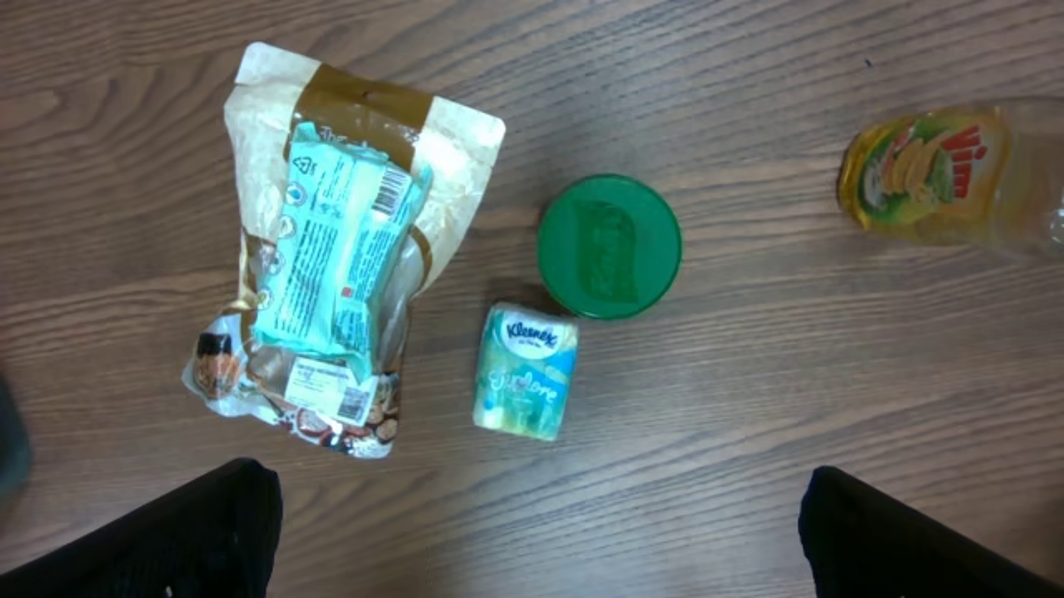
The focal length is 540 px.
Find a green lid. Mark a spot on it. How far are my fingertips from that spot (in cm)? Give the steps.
Where the fingertips would meet: at (528, 491), depth ≈ 9.5 cm
Green lid: at (610, 243), depth ≈ 24.1 cm
Forward = object depth - fingertip depth = 24.1 - 9.5 = 14.6 cm
Right of the fingertips ≈ 3.5 cm
Down from the fingertips ≈ -5.9 cm
Total distance = sqrt(forward^2 + right^2 + down^2) = sqrt(14.6^2 + 3.5^2 + (-5.9)^2) = 16.1 cm
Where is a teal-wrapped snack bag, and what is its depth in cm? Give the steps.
Location: (529, 339)
Opposite edges: (511, 433), (536, 313)
Size in the image = sqrt((536 - 511)^2 + (433 - 313)^2) = 123 px
True size ≈ 7.6 cm
Depth = focal length * true size / size in the image = 540 * 7.6 / 123 = 33.4 cm
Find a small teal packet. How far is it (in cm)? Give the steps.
Location: (353, 198)
Opposite edges: (302, 353), (364, 146)
Size in the image = sqrt((364 - 302)^2 + (353 - 146)^2) = 216 px
True size ≈ 11.8 cm
Depth = focal length * true size / size in the image = 540 * 11.8 / 216 = 29.5 cm
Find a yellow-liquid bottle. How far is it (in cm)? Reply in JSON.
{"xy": [951, 180], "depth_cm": 21.9}
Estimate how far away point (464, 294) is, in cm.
33.7
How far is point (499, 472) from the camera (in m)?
0.363
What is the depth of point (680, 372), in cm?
34.0
